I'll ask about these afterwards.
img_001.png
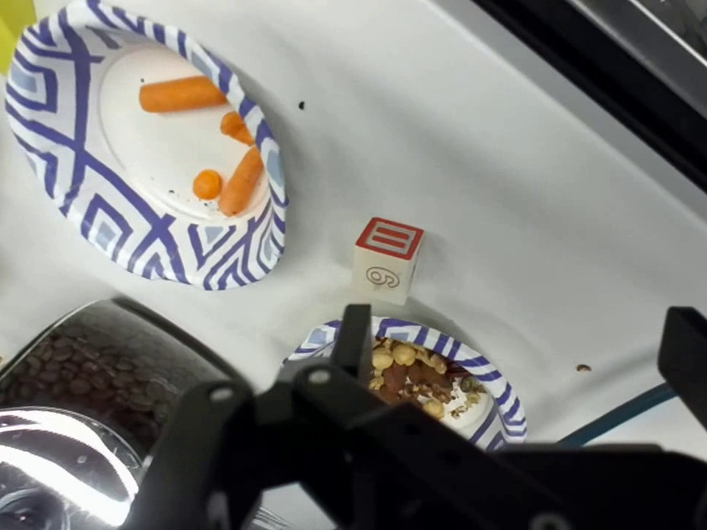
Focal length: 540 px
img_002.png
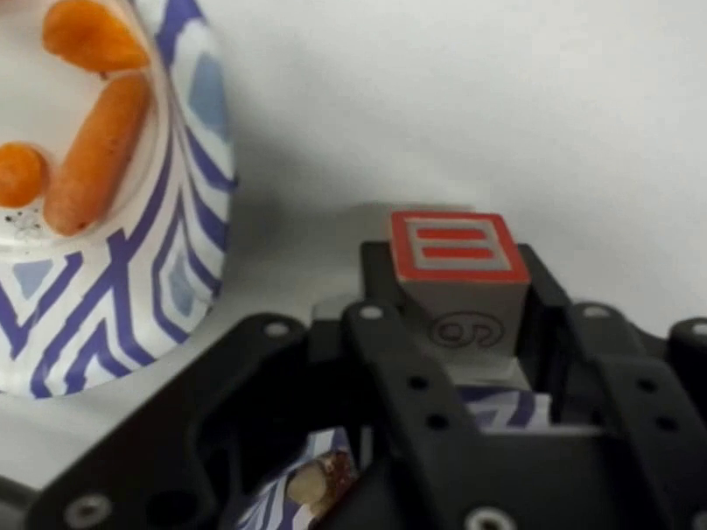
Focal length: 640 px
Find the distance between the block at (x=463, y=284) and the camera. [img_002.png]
0.139 meters
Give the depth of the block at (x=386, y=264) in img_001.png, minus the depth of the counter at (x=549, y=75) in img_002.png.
0.114 meters
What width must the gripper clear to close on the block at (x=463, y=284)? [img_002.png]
0.026 meters
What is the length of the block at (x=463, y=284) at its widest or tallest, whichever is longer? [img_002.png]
0.041 meters
